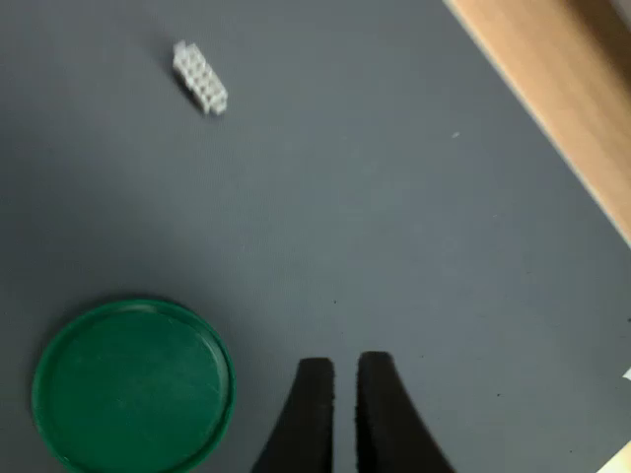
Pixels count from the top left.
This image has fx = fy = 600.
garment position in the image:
not found
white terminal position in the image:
(199,75)
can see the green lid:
yes
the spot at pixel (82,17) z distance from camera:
25.5 centimeters
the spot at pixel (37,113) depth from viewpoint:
25.4 centimeters
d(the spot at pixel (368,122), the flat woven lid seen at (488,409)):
no flat woven lid visible
